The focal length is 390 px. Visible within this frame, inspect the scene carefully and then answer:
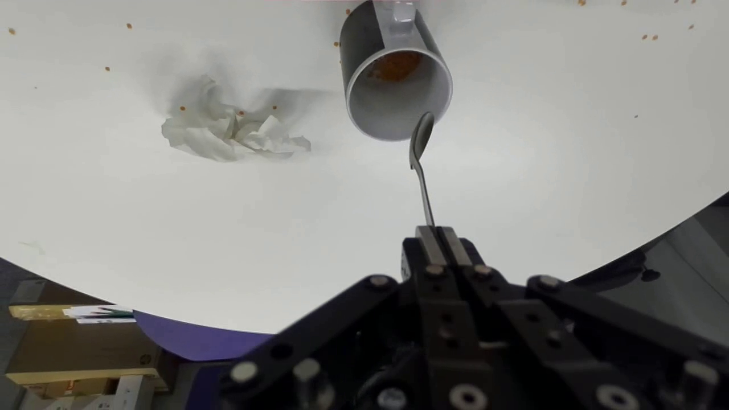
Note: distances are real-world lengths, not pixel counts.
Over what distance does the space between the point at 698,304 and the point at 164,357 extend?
255.5 centimetres

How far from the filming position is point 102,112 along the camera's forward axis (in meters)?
0.407

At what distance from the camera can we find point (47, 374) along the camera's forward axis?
67.86 inches

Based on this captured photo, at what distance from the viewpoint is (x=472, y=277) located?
4.85 inches

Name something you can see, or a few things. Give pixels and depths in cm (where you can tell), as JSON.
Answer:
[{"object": "metal spoon", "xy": [422, 138]}, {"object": "black-and-white mug", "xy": [365, 35], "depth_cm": 31.4}]

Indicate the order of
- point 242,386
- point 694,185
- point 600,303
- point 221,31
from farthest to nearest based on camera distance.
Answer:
point 694,185
point 221,31
point 600,303
point 242,386

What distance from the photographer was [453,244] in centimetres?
14.6

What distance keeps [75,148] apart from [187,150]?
156 millimetres

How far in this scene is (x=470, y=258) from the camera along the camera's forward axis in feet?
0.461

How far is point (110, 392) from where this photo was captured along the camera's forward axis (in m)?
1.852

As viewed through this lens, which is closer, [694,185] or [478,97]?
[478,97]

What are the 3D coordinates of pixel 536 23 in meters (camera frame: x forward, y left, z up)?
(0.384, -0.175, 0.178)

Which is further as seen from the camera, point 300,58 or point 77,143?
point 77,143

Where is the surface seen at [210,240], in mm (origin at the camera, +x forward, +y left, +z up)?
(584, 222, -54)

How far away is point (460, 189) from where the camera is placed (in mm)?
558

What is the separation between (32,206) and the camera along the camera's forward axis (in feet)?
1.624

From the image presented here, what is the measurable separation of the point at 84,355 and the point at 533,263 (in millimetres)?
1978

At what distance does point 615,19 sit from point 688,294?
210.6 cm
